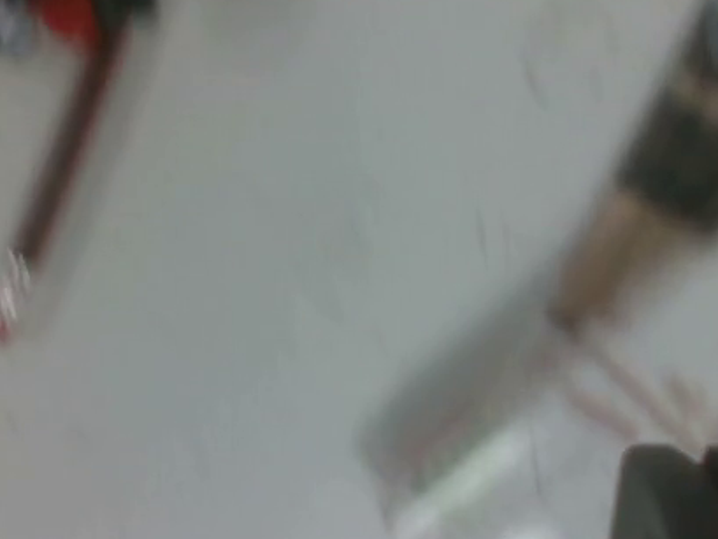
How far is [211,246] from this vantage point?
267 millimetres

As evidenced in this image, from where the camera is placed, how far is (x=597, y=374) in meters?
0.27

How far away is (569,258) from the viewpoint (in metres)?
0.27

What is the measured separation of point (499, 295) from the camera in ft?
0.90

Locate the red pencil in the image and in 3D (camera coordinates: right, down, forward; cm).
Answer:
(51, 190), at (-7.7, -2.0, 26.3)

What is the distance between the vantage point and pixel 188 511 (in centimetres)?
27.6

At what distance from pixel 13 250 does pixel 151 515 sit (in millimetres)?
78

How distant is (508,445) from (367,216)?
0.225 feet

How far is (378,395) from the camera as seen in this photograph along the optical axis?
275 millimetres

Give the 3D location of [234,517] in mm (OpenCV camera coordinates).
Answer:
(-33, 66, 277)

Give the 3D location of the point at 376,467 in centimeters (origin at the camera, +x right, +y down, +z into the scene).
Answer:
(0.5, 5.2, 27.7)

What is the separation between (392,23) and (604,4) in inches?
2.02

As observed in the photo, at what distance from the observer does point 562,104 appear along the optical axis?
270 millimetres

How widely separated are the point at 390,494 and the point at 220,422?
4.9 cm

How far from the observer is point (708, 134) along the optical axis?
0.27 m
